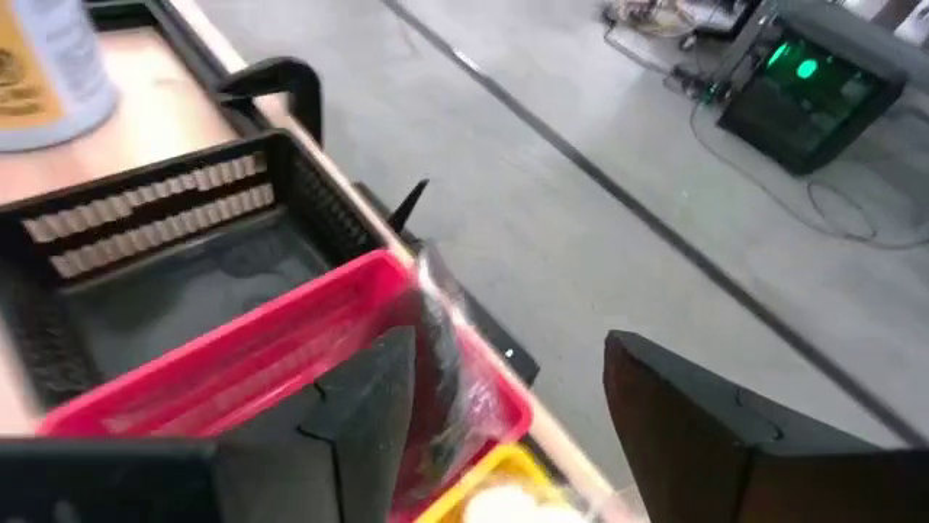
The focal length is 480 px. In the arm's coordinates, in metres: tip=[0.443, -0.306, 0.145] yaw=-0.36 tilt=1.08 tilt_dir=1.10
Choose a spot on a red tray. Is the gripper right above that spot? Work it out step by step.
Red tray: pixel (276, 362)
Where the gripper would land: (441, 468)
Error right in the picture ≈ -0.078 m
Error up in the picture ≈ 0.056 m
Picture right, in the arm's axes = (cos(yaw), sin(yaw)) = (cos(-0.36), sin(-0.36)) = (0.936, -0.352)
Picture up, in the arm's axes = (-sin(yaw), cos(yaw)) = (0.352, 0.936)
Move = error right * picture right + error up * picture up = -0.078 * (0.936, -0.352) + 0.056 * (0.352, 0.936) = (-0.053, 0.080) m
New position = tip + move = (0.443, -0.306) + (-0.053, 0.080) = (0.390, -0.226) m
Length of the move = sqrt((-0.053)^2 + 0.080^2) = 0.096 m
Lined up (within 0.02 m)? 0.096 >= 0.02, so no
